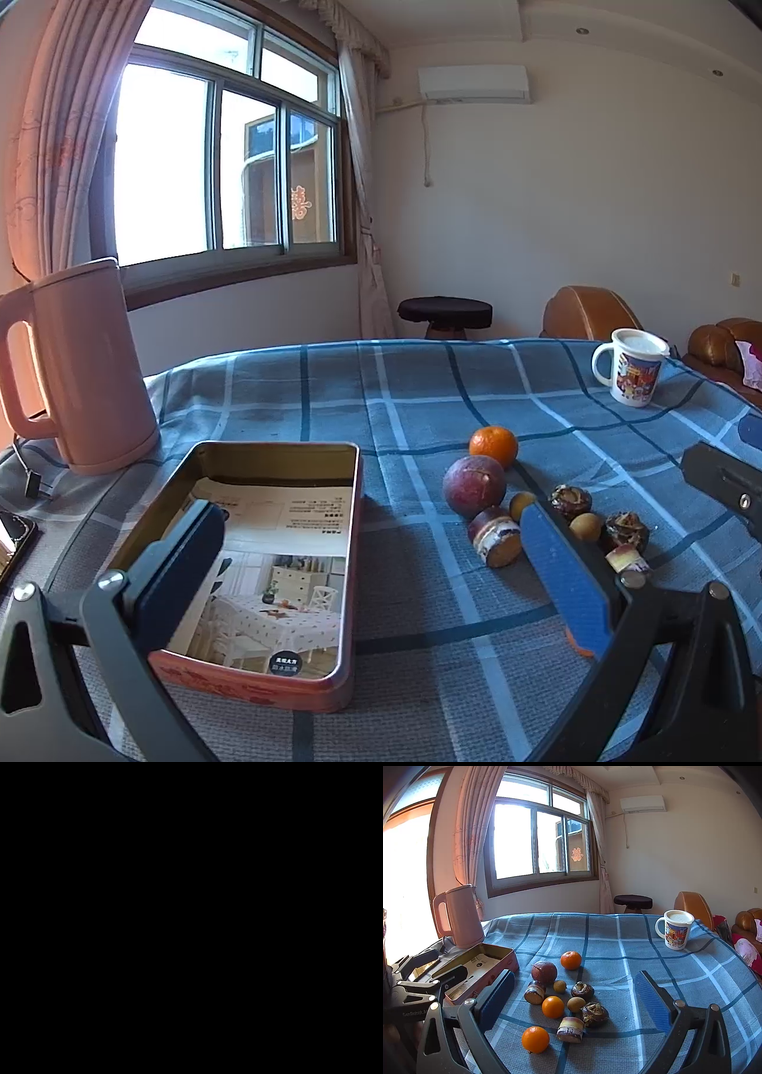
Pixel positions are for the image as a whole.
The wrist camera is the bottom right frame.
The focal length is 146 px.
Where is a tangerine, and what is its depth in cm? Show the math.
Location: (571, 960)
Endpoints: (560, 960), (581, 960)
Size in the image = 581 - 560 = 21 px
Physical size ≈ 4.9 cm
Distance from the camera = focal length · physical size / size in the image = 146 · 4.9 / 21 = 34.1 cm
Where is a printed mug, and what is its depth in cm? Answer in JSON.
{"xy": [676, 932], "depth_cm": 33.3}
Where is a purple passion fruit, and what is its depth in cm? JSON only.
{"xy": [544, 973], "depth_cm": 25.9}
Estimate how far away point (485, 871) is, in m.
1.035
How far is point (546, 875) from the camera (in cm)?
164.5
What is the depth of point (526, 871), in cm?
146.6
